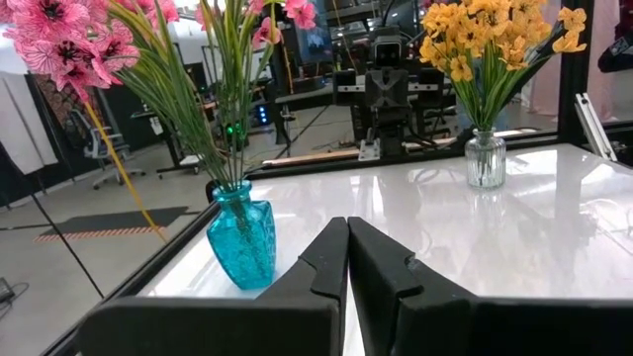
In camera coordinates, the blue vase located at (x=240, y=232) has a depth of 14.8 in.
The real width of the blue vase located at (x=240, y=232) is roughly 3.1 in.
